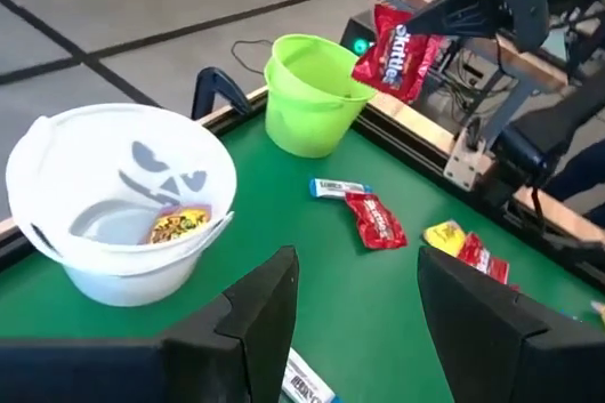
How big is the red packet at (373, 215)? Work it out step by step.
Physical span ≈ 8.2 cm
Edge pixels: (364, 193), (388, 248)
Apparent span = √((388 - 364)² + (248 - 193)²) = 60 px
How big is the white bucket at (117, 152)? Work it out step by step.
Physical span ≈ 15.4 cm
Edge pixels: (33, 124), (200, 253)
Apparent span = √((200 - 33)² + (253 - 124)²) = 211 px
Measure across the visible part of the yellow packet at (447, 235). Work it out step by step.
Physical span ≈ 5.1 cm
Edge pixels: (430, 227), (463, 243)
Apparent span = √((463 - 430)² + (243 - 227)²) = 37 px
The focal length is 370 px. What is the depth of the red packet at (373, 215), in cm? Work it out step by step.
Distance = focal length · physical span / apparent span = 370 · 8.2 / 60 = 50.6 cm
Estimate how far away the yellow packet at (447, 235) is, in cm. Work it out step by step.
Distance = focal length · physical span / apparent span = 370 · 5.1 / 37 = 51.0 cm
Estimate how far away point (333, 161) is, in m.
0.547
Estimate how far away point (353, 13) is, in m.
3.430
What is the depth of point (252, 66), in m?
2.289
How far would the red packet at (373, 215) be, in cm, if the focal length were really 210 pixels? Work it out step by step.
Distance = focal length · physical span / apparent span = 210 · 8.2 / 60 = 28.7 cm
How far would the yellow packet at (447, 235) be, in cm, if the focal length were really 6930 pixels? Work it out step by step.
Distance = focal length · physical span / apparent span = 6930 · 5.1 / 37 = 955.2 cm
